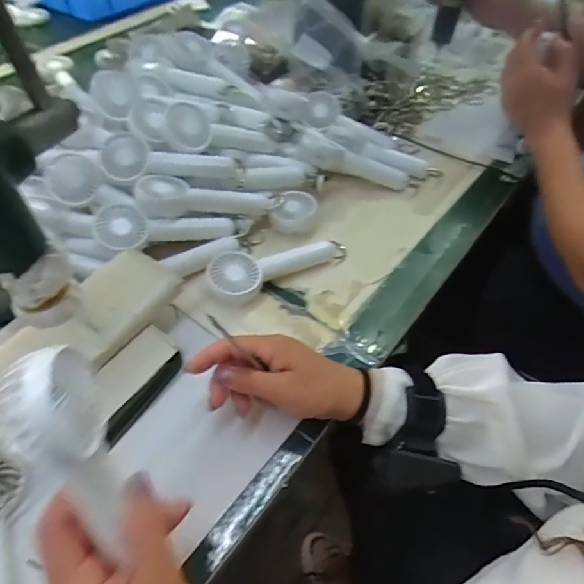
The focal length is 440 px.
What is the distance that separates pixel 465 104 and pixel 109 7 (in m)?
0.794

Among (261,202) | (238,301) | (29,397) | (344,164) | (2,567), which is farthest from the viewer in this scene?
(344,164)

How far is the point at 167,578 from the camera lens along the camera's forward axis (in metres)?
0.247

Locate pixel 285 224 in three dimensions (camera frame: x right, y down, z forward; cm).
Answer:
(-0.7, -8.1, 52.7)

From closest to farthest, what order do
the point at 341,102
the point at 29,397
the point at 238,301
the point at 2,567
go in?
the point at 29,397 → the point at 2,567 → the point at 238,301 → the point at 341,102

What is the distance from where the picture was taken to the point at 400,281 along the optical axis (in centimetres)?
49.3

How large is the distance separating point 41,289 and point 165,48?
0.488 metres

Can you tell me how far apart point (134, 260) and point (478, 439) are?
1.164 feet

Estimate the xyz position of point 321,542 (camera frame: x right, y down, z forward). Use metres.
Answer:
(0.055, 0.462, 0.812)

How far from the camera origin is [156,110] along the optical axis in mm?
520

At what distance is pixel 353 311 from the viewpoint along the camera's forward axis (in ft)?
1.532

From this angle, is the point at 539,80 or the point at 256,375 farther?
the point at 539,80

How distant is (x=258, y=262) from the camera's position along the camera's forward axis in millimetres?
467

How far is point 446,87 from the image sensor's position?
2.446 feet

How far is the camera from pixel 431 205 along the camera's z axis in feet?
1.886

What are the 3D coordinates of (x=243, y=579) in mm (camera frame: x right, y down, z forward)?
(-101, 602, 922)

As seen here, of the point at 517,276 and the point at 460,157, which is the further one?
the point at 517,276

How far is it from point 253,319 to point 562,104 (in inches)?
21.26

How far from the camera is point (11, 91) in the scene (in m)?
0.671

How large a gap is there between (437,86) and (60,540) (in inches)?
31.62

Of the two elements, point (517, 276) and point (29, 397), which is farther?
point (517, 276)

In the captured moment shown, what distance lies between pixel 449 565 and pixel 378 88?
0.636 m

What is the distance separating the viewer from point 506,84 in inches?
21.64
